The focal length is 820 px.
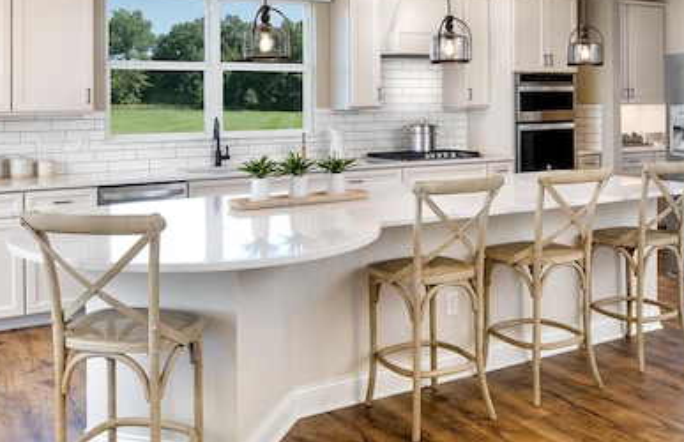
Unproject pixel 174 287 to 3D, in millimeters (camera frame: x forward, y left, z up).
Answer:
(2929, 594, -234)

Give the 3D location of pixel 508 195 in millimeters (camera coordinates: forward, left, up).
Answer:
(4105, -843, 130)

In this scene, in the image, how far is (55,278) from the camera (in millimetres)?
2519

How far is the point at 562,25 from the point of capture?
7059mm

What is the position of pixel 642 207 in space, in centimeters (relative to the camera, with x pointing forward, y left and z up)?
(401, -150, 7)

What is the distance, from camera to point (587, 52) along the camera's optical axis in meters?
4.52

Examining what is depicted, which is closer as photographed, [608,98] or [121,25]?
[121,25]

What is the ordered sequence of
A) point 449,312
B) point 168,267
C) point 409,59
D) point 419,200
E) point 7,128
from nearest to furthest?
point 168,267 → point 419,200 → point 449,312 → point 7,128 → point 409,59

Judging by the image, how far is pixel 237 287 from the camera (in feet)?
9.41

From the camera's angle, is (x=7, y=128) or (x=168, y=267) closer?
(x=168, y=267)

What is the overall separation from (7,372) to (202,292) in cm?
192

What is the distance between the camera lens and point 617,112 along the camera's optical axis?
733 cm

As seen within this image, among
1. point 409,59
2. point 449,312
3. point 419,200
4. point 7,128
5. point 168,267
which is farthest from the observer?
point 409,59

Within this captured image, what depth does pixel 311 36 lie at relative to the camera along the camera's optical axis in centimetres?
659

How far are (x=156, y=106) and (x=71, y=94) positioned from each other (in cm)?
80

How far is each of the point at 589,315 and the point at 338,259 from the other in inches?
51.1

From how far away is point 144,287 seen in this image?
2.97 m

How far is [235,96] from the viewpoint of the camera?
6.38 metres

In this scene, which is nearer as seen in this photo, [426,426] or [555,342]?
[426,426]

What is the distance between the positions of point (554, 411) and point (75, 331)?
6.81ft

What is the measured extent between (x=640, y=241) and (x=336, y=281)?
5.32 feet

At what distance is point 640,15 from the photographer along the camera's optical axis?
7815 mm

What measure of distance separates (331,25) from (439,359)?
3.46 m
